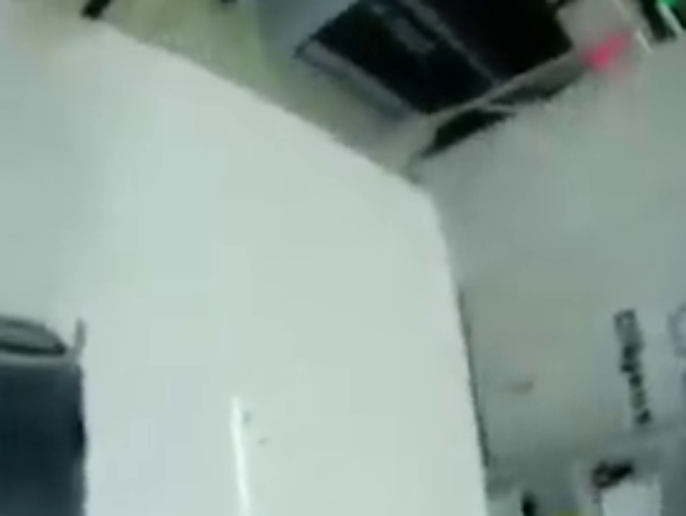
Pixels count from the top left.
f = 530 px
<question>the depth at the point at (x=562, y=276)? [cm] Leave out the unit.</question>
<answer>258.7</answer>
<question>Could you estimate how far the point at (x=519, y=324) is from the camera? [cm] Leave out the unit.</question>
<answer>268.6</answer>
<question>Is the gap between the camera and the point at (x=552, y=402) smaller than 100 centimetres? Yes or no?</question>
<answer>no</answer>
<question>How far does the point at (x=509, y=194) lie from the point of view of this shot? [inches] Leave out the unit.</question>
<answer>110.6</answer>
